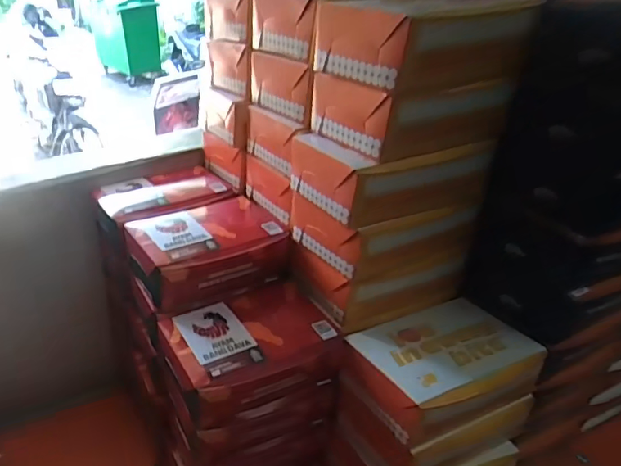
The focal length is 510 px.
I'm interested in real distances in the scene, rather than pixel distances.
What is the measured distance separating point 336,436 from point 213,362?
20.4 cm

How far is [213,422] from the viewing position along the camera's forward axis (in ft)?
1.628

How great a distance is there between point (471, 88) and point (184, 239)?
12.79 inches

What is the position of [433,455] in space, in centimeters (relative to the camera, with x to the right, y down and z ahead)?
(12.3, 23.3, 55.9)

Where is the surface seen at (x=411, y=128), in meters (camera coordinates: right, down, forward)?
(0.088, -0.096, 0.508)

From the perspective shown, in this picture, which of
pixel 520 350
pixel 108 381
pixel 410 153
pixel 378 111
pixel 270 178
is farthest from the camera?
pixel 108 381

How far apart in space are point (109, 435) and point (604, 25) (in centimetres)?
75.1

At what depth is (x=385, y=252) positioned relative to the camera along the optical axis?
62.4 centimetres

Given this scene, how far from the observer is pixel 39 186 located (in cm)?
68.9

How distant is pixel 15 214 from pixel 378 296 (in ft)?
1.694

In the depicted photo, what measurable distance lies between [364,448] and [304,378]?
0.110 meters

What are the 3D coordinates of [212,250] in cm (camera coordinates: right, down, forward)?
(-11.4, 2.0, 57.2)

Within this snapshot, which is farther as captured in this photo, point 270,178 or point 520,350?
point 270,178

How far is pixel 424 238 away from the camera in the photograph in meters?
0.614

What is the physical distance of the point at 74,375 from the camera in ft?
2.341

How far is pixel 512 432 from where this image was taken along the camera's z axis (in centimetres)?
62.4

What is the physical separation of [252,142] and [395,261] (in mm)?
231

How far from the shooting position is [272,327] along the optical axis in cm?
55.8

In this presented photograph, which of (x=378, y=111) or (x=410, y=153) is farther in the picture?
(x=410, y=153)

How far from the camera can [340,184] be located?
1.640 ft

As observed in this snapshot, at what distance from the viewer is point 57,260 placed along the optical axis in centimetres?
71.3

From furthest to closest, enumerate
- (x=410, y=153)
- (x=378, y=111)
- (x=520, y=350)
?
(x=520, y=350) > (x=410, y=153) > (x=378, y=111)

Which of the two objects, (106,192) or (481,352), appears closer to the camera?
(481,352)
